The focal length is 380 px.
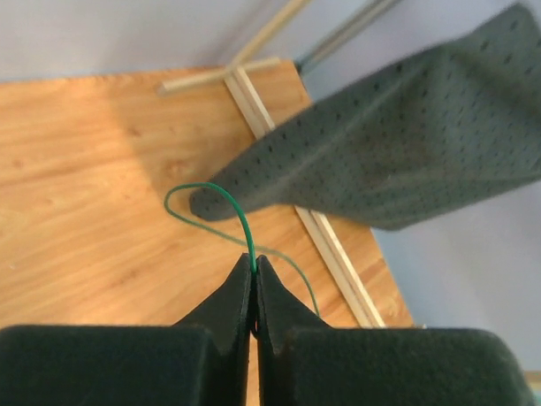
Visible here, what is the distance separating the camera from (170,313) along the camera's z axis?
465 millimetres

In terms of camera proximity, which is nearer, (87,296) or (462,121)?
(462,121)

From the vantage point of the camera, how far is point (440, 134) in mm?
368

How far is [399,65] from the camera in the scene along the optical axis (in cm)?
29.3

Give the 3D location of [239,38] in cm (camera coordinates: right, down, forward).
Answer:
(-4.9, -25.3, 58.7)

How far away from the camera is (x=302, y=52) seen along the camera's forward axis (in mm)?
764

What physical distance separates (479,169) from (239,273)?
42.5cm

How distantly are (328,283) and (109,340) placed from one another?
2.120 feet

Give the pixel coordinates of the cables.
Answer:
[227, 201]

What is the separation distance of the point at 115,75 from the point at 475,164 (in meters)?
0.467

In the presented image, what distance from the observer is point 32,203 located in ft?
1.319

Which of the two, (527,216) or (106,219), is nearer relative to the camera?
(106,219)

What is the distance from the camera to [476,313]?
745mm

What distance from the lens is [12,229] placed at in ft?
1.257

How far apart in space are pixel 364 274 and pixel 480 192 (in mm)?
247

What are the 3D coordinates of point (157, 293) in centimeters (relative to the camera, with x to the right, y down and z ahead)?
(-13.9, 11.1, 46.2)

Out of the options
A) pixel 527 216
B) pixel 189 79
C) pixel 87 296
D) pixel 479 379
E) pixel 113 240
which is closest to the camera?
pixel 479 379

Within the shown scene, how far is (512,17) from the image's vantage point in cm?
26.7
